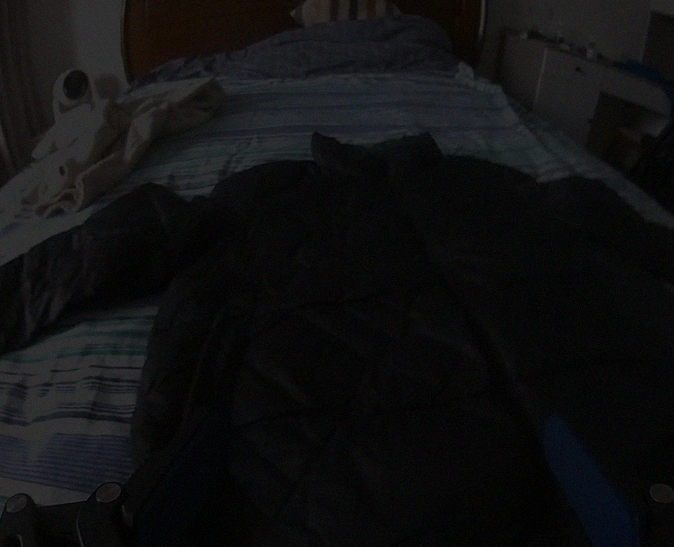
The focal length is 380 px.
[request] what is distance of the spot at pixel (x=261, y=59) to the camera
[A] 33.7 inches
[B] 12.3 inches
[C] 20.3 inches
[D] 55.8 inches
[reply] [D]
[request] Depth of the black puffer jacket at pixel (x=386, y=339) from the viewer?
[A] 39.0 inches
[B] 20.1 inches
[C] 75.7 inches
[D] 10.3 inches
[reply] [D]
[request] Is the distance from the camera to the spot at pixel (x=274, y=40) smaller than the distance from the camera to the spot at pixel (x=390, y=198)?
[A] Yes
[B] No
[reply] [B]
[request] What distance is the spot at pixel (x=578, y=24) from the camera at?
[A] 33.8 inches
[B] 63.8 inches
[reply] [B]
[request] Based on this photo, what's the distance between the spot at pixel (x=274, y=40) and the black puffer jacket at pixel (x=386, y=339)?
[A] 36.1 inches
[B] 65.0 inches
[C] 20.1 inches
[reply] [B]
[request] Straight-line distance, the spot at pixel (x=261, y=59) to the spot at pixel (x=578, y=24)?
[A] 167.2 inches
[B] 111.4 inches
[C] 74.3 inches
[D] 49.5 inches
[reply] [C]
